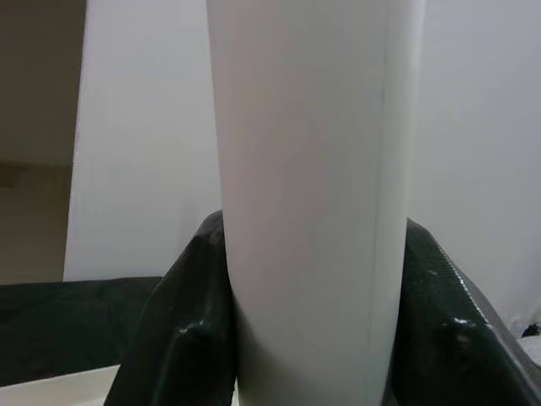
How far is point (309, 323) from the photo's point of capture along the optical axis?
0.186ft

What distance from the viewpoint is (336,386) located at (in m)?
0.059

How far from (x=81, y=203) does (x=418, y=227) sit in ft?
1.781

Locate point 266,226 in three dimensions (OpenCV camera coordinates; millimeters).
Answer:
(-1, 4, 56)

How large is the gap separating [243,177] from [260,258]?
0.046 feet

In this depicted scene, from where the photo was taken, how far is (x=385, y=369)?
61 millimetres

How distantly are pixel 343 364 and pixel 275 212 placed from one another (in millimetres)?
29

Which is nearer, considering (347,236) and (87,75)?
(347,236)

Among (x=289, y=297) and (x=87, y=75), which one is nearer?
(x=289, y=297)

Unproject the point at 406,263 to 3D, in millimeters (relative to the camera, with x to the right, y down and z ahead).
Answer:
(25, 11, 63)

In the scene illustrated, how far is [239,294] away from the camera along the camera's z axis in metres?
0.062

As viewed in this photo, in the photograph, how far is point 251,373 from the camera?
6.4cm

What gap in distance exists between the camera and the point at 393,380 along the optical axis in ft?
0.205

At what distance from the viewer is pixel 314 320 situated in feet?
0.185

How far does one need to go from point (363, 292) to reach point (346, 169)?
0.020m

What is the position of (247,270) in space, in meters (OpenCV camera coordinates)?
(-0.004, 0.012, 0.060)

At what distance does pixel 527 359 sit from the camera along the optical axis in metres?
0.054

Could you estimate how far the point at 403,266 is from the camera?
0.063 metres

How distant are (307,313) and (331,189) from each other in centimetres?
2.1
